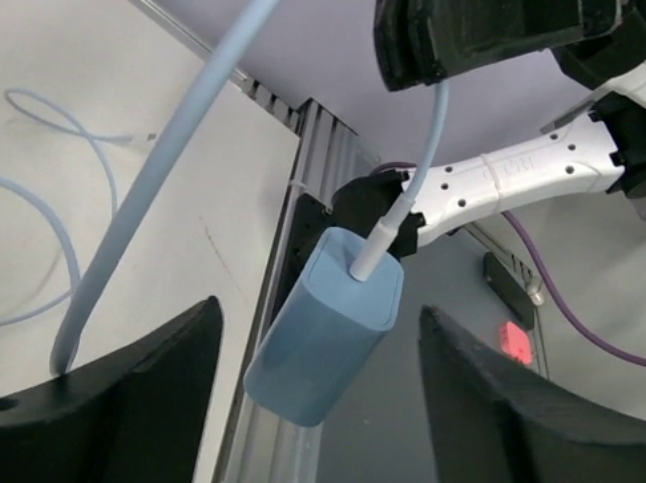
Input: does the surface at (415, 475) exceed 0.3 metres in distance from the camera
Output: yes
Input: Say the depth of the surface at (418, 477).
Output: around 0.547 metres
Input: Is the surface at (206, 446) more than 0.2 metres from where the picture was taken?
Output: yes
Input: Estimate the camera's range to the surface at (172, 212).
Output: around 0.494 metres
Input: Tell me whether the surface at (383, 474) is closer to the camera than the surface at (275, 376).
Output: no
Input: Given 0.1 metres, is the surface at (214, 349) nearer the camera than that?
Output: no
